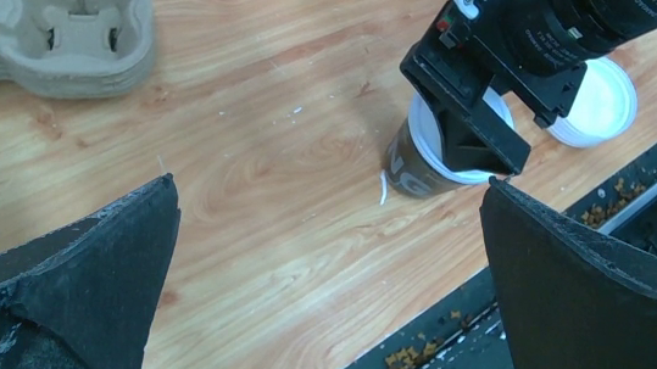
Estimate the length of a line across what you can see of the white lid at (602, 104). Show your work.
Actual size ≈ 9.9 cm
Opposite edges: (577, 147), (623, 69)
Size in the image = √((623 - 577)² + (147 - 69)²) = 91 px
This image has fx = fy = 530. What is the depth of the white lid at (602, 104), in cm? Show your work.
Distance from the camera = focal length × actual size / size in the image = 530 × 9.9 / 91 = 57.7 cm
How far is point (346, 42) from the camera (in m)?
0.543
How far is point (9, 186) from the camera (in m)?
0.396
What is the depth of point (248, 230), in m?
0.436
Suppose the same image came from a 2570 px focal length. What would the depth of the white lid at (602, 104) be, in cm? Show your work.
Distance from the camera = focal length × actual size / size in the image = 2570 × 9.9 / 91 = 279.6 cm
